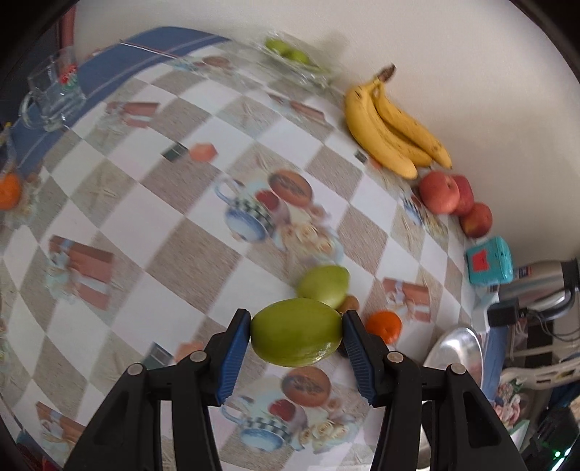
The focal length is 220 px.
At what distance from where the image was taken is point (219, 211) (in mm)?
197

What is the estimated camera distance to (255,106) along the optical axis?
24.7 cm

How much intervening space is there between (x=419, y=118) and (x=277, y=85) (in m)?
0.271

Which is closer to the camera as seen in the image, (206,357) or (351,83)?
(206,357)

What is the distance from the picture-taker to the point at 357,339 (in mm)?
88

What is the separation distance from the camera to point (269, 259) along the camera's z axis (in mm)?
203

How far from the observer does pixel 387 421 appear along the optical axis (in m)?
0.047

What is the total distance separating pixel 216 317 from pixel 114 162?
20.0 centimetres

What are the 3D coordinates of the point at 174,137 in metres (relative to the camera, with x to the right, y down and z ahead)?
(-0.134, -0.132, 0.198)

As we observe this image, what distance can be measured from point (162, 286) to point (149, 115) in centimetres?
21.4

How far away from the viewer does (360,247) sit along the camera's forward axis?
244 mm

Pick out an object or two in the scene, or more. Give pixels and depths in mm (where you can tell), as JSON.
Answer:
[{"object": "green fruit", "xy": [297, 333], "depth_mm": 103}, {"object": "glass mug", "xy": [54, 94]}]

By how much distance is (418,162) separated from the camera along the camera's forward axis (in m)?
0.308

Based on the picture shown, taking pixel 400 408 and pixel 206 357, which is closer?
pixel 400 408

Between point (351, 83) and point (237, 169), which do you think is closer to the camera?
point (237, 169)

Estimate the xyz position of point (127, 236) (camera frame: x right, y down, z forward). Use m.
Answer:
(-0.149, -0.017, 0.159)

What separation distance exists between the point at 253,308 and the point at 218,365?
0.376 feet

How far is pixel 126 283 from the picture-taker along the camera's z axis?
0.149m
